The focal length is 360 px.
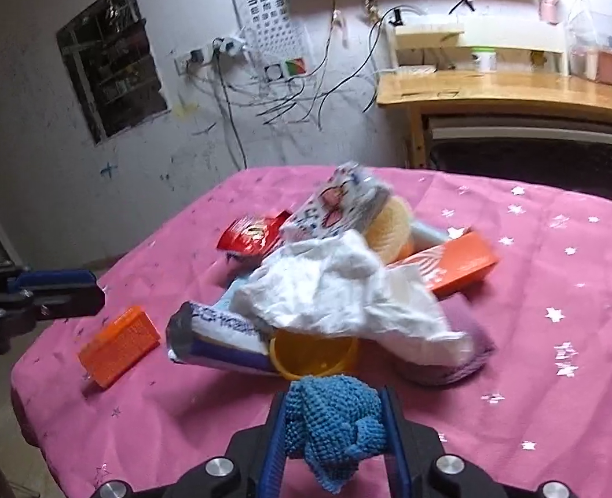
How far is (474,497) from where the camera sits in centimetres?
5.4

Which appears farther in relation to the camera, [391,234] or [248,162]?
[248,162]

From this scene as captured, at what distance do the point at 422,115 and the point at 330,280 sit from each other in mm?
800

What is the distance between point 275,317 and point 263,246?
94 millimetres

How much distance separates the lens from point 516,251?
20.9 centimetres

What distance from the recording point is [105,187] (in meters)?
1.89

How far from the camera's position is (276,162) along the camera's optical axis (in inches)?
63.49

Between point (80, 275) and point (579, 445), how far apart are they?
279mm

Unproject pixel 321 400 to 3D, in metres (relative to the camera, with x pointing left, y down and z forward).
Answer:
(-0.004, 0.045, 0.100)

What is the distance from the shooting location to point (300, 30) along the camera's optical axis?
1257 mm

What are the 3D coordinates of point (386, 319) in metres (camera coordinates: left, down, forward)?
(-0.031, 0.026, 0.131)

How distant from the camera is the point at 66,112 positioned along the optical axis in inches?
64.13

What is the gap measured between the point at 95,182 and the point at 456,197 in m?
2.16

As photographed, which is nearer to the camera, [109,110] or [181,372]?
[181,372]

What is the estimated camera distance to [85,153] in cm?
177.7

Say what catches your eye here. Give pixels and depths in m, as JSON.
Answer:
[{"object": "pink worktop", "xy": [592, 357], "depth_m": 0.127}]

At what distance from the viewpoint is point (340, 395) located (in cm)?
10.1

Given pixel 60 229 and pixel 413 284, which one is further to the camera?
pixel 60 229
